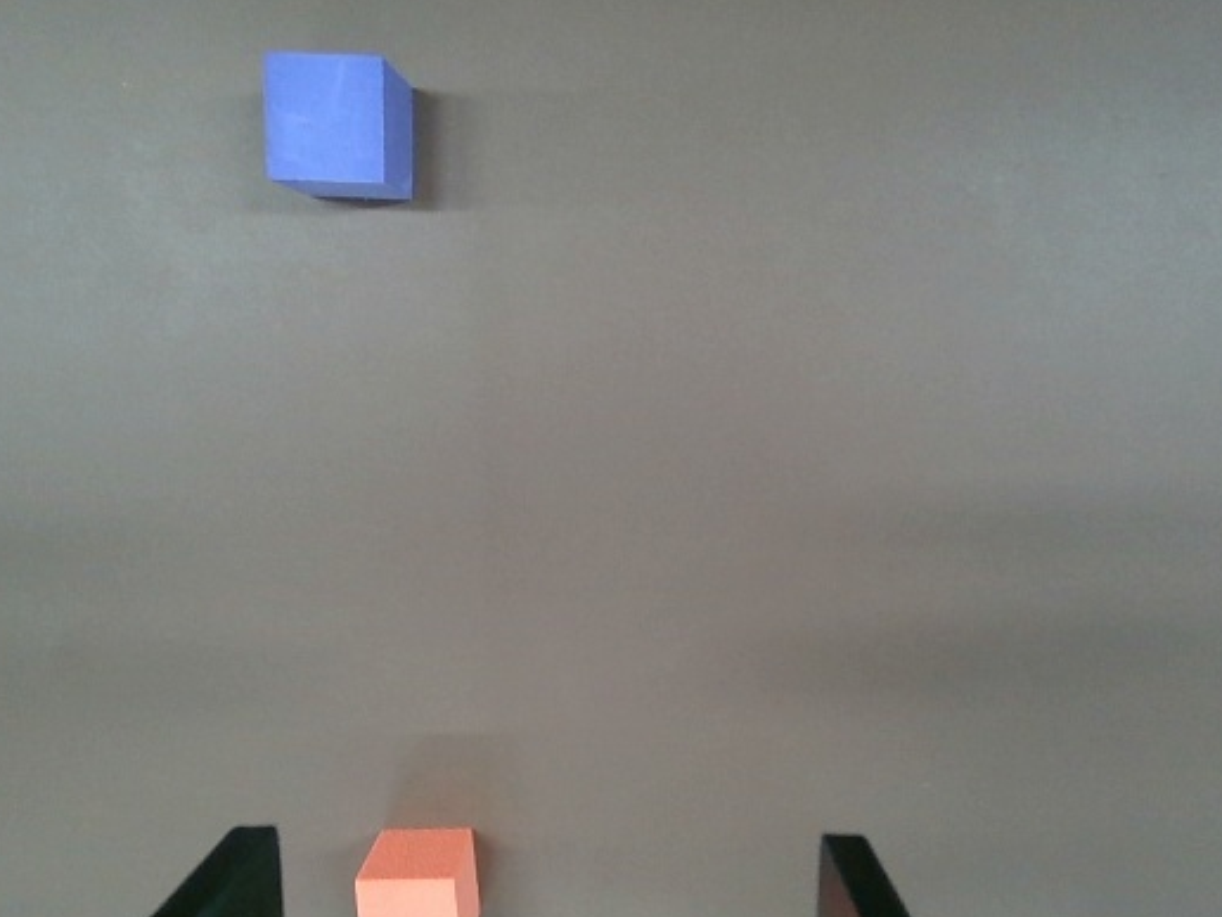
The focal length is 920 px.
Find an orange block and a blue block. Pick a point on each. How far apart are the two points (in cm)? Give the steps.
Orange block: at (415, 882), depth ≈ 54.0 cm
Blue block: at (337, 105), depth ≈ 45.1 cm
Offset in the image plane ≈ 42.1 cm
Depth offset = 54.0 − 45.1 = 8.9 cm
Distance = √(offset in the image plane² + depth offset²) = √(42.1² + 8.9²) = 43.0 cm
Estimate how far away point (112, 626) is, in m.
0.570
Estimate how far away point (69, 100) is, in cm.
50.8
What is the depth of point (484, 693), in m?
0.577
